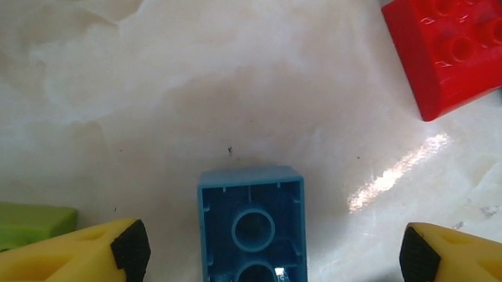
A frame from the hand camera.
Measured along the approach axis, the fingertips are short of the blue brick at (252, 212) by 0.010 m.
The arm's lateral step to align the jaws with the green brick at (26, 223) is 0.072 m to the left.
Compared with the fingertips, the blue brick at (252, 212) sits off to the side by 0.006 m to the left.
